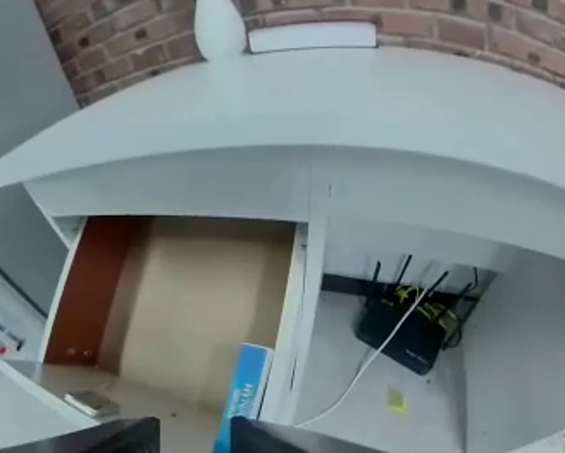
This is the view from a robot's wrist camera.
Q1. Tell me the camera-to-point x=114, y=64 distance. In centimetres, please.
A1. 66.8

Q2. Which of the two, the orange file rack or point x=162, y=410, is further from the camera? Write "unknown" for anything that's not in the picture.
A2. unknown

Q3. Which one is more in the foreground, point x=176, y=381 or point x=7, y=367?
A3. point x=7, y=367

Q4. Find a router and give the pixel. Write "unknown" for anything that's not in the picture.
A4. x=421, y=321

